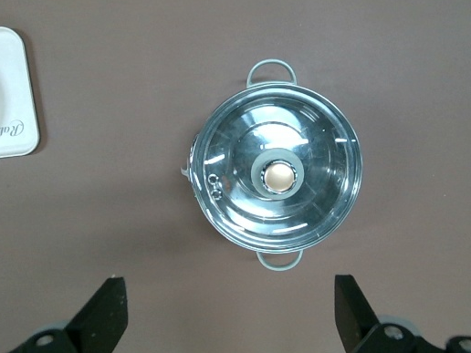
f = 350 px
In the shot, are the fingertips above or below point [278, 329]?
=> above
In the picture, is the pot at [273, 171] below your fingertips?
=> no
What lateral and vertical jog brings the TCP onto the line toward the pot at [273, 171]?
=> 0.037 metres to the right and 0.006 metres up
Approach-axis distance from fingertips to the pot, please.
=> roughly 0.281 metres
